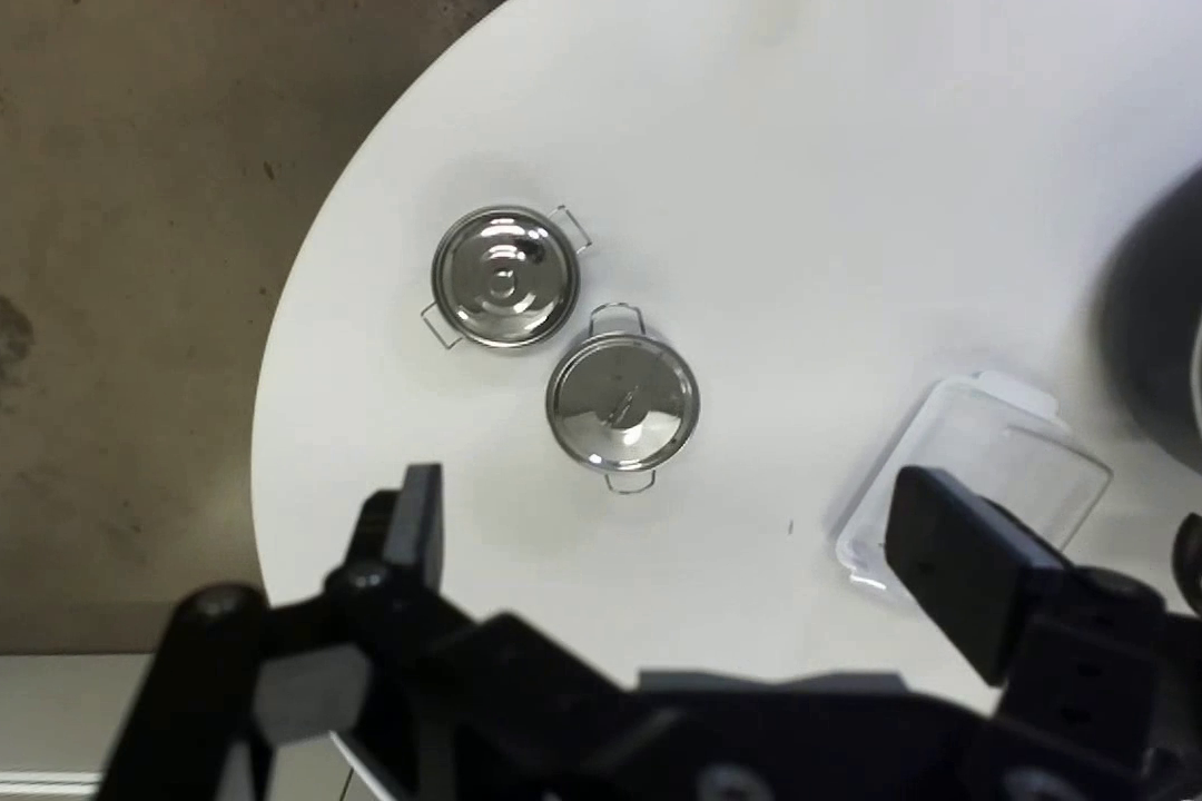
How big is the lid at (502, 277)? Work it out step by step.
Actual span ≈ 10.1 cm
Edges: (432, 277), (578, 277)
Span in pixels = 578 - 432 = 146 px
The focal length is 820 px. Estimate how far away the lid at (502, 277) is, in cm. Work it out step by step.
Distance = focal length × actual span / span in pixels = 820 × 10.1 / 146 = 56.7 cm
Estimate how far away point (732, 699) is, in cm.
9.5
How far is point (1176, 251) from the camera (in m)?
0.483
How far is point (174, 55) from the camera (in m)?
1.301
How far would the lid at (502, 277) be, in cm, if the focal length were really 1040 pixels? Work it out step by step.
Distance = focal length × actual span / span in pixels = 1040 × 10.1 / 146 = 71.9 cm
